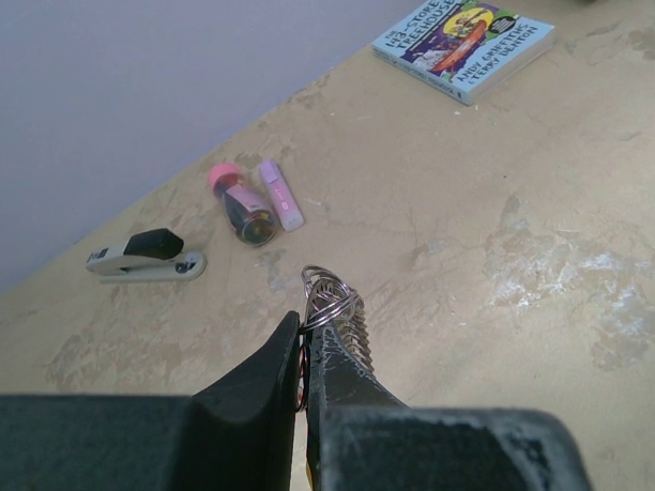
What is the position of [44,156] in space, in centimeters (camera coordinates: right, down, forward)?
(-35.3, -11.1, 52.1)

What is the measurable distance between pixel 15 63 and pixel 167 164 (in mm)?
199

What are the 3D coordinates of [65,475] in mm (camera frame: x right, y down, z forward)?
(-19, 17, 30)

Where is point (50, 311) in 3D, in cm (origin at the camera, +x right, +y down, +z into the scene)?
(-35.4, 8.5, 53.1)

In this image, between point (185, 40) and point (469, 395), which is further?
point (185, 40)

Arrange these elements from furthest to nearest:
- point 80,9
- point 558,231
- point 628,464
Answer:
point 80,9 → point 558,231 → point 628,464

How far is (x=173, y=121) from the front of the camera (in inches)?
22.46

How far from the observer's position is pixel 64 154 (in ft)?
1.739

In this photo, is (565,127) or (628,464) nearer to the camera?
(628,464)

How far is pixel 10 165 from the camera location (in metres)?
0.508

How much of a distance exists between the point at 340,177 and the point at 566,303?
0.271m

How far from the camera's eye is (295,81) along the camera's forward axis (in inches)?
24.37

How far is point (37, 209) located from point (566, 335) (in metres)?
0.627

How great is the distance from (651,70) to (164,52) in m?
0.547

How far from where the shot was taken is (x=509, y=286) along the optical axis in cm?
34.6

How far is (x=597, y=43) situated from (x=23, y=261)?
0.787 metres

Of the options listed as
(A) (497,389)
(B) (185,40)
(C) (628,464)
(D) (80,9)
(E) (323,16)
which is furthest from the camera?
(E) (323,16)

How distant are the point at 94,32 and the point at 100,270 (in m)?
0.271

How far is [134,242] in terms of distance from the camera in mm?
458

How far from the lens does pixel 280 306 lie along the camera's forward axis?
1.359 feet

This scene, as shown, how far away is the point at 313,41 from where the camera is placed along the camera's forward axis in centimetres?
59.7

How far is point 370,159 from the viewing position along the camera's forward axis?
48.7 centimetres

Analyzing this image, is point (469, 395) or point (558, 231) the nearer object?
point (469, 395)
